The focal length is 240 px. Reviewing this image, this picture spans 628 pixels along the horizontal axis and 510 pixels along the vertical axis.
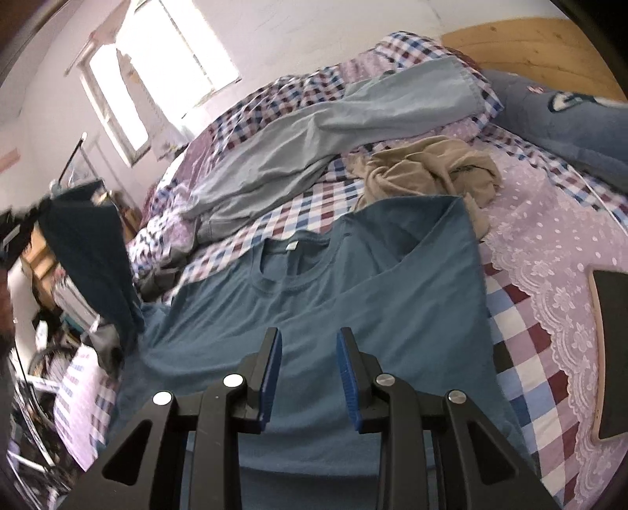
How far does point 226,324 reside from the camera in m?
0.32

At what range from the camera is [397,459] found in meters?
0.04

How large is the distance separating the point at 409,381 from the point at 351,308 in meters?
0.10

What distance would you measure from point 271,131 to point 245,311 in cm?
62.8

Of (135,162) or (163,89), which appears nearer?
(163,89)

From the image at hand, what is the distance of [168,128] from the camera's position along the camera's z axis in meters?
0.97

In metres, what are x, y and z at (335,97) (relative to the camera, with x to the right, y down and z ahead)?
(0.091, -0.617, 0.686)

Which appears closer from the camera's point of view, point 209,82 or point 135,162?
point 209,82

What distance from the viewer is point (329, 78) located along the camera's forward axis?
0.69m

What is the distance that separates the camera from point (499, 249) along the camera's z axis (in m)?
0.21

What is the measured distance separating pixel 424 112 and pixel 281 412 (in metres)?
0.66

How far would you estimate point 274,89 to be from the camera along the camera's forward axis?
29.01 inches

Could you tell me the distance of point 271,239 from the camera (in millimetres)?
419

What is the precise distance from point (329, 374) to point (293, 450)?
0.07m

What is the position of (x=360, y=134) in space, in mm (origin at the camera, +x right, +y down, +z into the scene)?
(135, -370, 562)

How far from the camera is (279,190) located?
0.61 metres

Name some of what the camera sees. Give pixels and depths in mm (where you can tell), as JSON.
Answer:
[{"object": "wooden headboard", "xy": [529, 51]}, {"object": "dark flat board", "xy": [612, 360]}, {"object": "blue pillow", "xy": [561, 121]}, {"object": "teal T-shirt", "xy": [353, 297], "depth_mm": 248}, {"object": "crumpled beige garment", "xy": [427, 172], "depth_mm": 256}]

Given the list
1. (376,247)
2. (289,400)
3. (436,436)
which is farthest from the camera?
(376,247)
